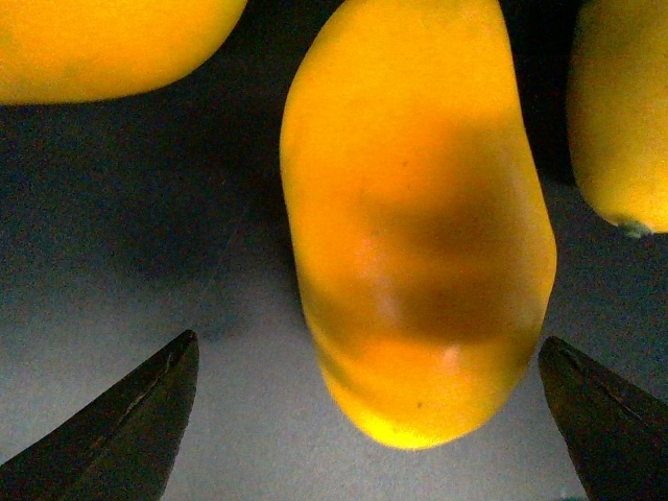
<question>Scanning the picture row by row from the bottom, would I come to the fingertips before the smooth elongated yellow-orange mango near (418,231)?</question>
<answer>Yep.</answer>
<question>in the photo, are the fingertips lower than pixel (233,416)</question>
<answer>Nope.</answer>
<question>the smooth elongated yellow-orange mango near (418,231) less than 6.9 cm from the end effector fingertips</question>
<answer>Yep.</answer>
